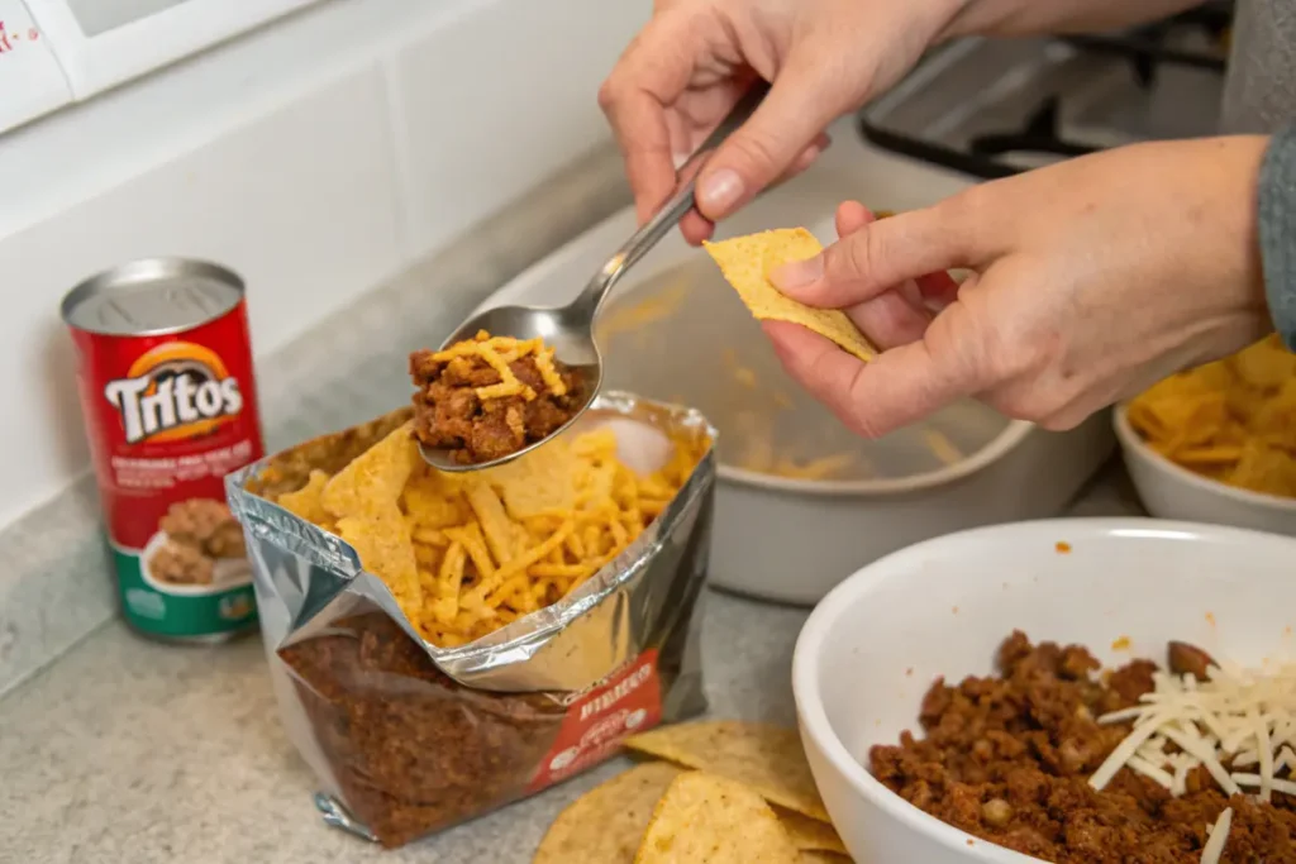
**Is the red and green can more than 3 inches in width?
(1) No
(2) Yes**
1

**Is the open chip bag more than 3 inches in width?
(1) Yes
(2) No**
1

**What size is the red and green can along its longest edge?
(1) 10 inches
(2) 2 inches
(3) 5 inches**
3

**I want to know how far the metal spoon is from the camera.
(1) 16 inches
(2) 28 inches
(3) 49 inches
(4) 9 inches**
2

